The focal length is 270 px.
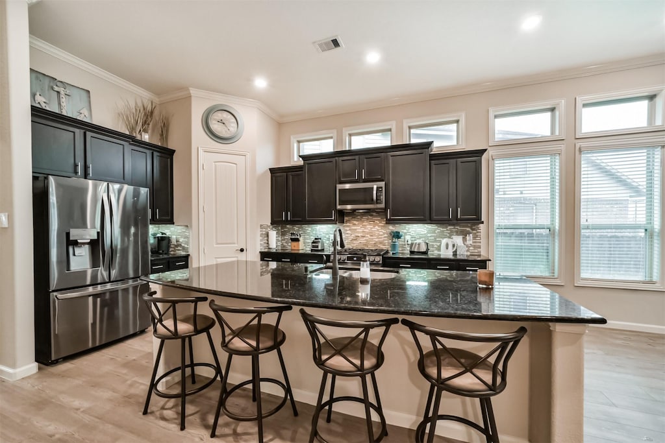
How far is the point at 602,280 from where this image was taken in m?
3.57

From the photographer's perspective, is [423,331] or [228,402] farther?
[228,402]

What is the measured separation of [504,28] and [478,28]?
27 centimetres

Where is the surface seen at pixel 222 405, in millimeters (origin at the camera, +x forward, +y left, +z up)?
(1865, 753, -1262)

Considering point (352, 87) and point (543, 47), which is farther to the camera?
point (352, 87)

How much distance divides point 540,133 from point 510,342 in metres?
3.89

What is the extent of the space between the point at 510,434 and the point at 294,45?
12.8 feet

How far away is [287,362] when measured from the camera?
6.84ft

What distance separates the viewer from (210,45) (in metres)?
3.14

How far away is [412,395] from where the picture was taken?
175 cm

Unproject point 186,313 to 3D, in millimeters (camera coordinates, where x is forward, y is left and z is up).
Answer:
(2418, 1299, -818)

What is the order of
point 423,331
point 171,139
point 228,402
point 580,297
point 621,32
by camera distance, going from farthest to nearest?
point 171,139
point 580,297
point 621,32
point 228,402
point 423,331

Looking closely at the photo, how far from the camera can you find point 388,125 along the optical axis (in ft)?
15.1

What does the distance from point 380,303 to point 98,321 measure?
314 cm

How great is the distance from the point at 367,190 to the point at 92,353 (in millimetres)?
3888

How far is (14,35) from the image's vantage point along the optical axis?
7.87 ft

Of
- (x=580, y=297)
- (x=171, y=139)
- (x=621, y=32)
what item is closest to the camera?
(x=621, y=32)

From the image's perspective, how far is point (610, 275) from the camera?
3.57 meters

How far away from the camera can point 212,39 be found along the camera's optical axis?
305cm

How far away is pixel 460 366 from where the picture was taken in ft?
4.58

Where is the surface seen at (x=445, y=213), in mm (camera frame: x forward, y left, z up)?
(4008, -1657, 115)

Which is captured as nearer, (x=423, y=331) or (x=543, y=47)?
(x=423, y=331)

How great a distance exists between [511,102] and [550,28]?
1.17 meters
